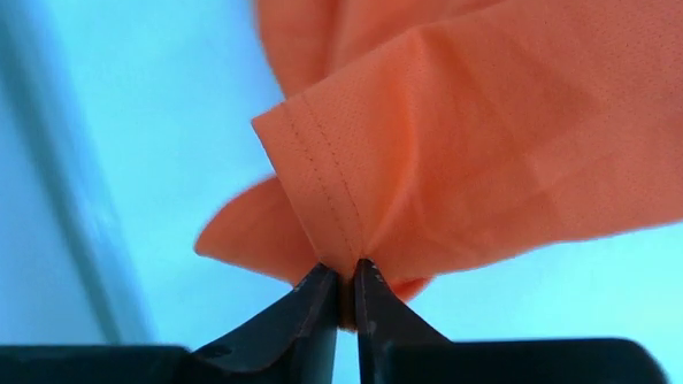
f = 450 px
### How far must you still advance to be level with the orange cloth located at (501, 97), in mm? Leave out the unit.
53

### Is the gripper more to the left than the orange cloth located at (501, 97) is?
yes

